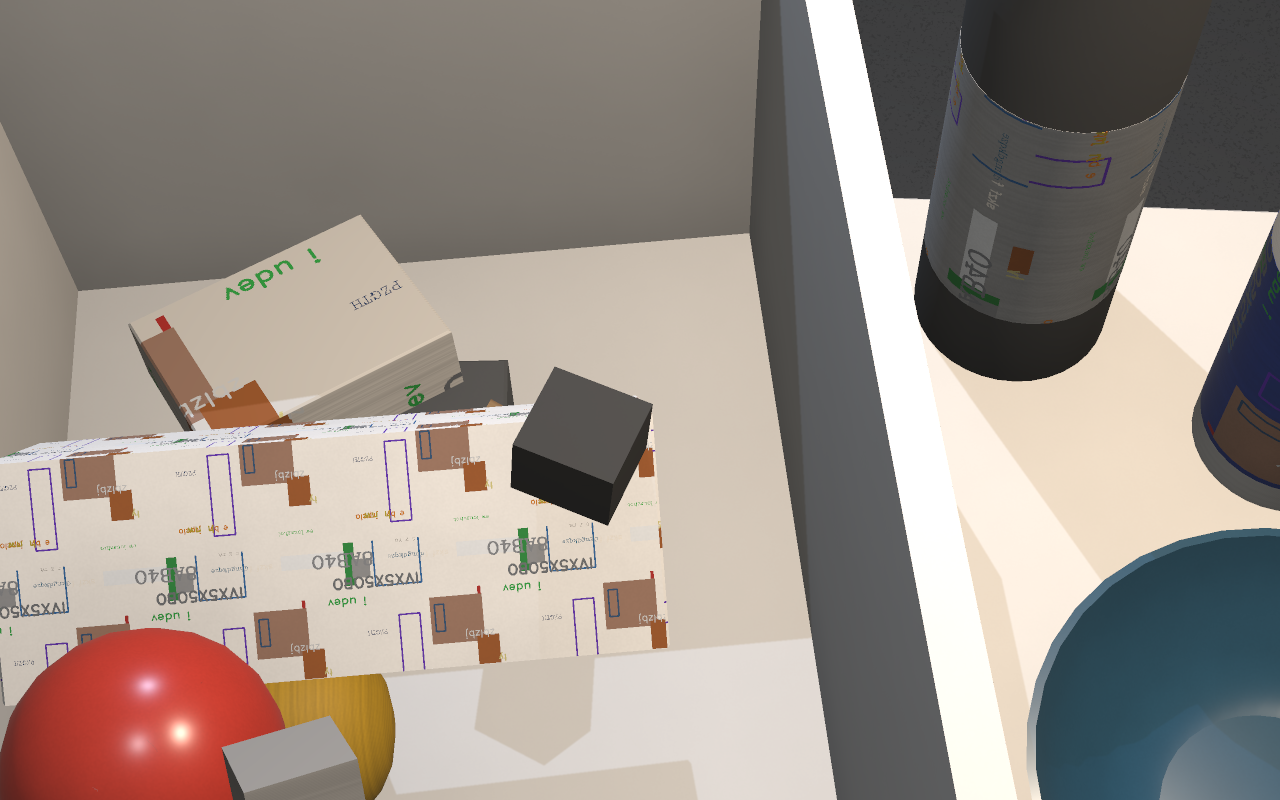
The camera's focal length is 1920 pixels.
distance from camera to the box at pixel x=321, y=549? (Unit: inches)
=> 22.0 inches, roughly.
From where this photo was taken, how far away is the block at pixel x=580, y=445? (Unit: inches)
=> Around 21.0 inches.
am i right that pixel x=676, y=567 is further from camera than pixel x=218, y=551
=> yep
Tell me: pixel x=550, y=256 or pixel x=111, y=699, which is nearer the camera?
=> Pixel x=111, y=699 is nearer.
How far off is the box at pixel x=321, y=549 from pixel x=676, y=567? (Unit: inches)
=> That's roughly 7.2 inches.
